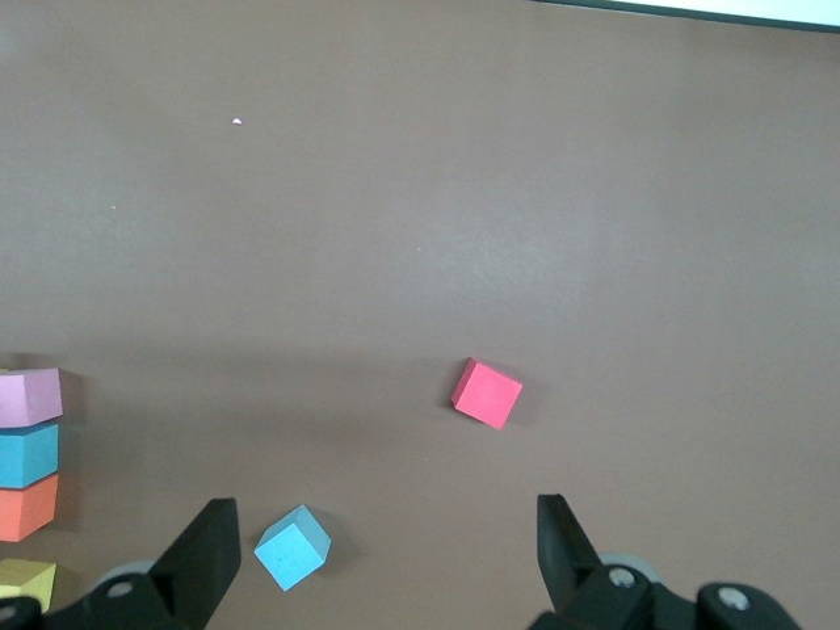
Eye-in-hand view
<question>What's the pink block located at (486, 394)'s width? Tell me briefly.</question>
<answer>The true width of the pink block located at (486, 394) is 6.7 cm.</answer>
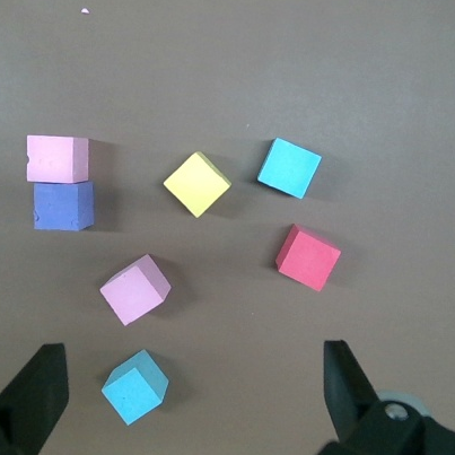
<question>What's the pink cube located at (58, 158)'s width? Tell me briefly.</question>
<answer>The true width of the pink cube located at (58, 158) is 7.5 cm.</answer>
